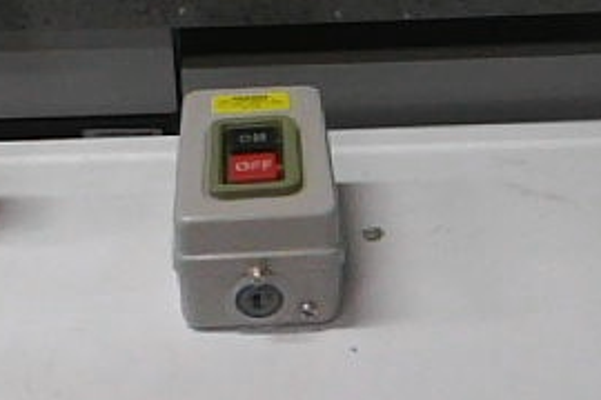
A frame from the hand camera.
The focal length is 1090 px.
Q1. I need the width of the grey control box at (259, 252). Measure in mm.
A1. 55 mm

Q2. How much distance separates the camera from the grey control box at (259, 252) (mm)?
A2. 372 mm

